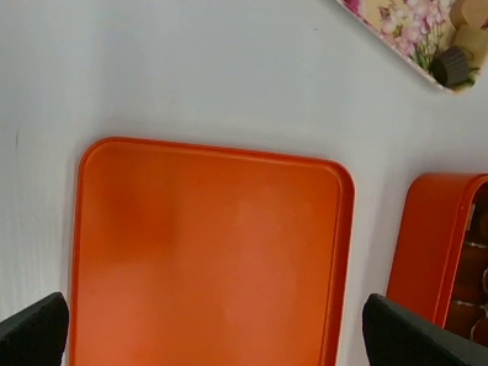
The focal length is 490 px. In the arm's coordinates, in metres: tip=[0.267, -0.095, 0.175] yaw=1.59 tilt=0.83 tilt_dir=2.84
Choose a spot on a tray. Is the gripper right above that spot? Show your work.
Tray: at (212, 250)
Where the gripper would land: (131, 251)
Gap right in the picture ≈ 0.052 m
Gap up in the picture ≈ -0.001 m
Picture right, in the arm's axes = (cos(yaw), sin(yaw)) = (cos(1.59), sin(1.59)) = (-0.019, 1.000)
Picture up, in the arm's axes = (-sin(yaw), cos(yaw)) = (-1.000, -0.019)
Move = gap right × picture right + gap up × picture up = 0.052 × (-0.019, 1.000) + (-0.001) × (-1.000, -0.019) = (0.000, 0.052) m
Target = tip + move = (0.267, -0.095) + (0.000, 0.052) = (0.267, -0.043) m
Distance to move = √(0.000² + 0.052²) = 0.052 m
Lined up (within 0.02 m)? 0.052 ≥ 0.02, so no
